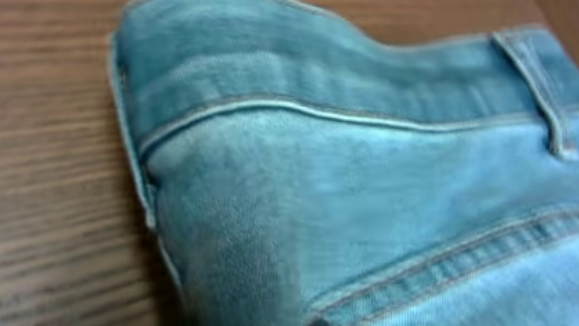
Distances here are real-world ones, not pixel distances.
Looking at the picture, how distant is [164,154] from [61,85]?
6.0cm

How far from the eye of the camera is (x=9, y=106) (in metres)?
0.117

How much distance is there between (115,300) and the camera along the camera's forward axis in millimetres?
109

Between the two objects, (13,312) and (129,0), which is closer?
(13,312)

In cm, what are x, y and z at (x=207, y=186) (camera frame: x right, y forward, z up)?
(-1.6, 8.8, -0.5)

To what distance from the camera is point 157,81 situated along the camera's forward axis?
0.304 ft

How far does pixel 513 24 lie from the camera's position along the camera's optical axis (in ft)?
0.946

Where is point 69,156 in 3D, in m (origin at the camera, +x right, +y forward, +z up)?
(-0.061, 0.120, 0.002)

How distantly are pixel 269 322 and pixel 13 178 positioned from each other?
7.8 cm

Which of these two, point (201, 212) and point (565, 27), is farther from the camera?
point (565, 27)

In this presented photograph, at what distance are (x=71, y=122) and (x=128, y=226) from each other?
35 mm

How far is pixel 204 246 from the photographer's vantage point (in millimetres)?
86

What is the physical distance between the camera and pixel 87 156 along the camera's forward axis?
0.122 m

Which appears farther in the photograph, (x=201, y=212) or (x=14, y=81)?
(x=14, y=81)

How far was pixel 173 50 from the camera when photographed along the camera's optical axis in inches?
3.69

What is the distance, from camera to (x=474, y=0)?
0.278m

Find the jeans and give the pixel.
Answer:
(367, 179)
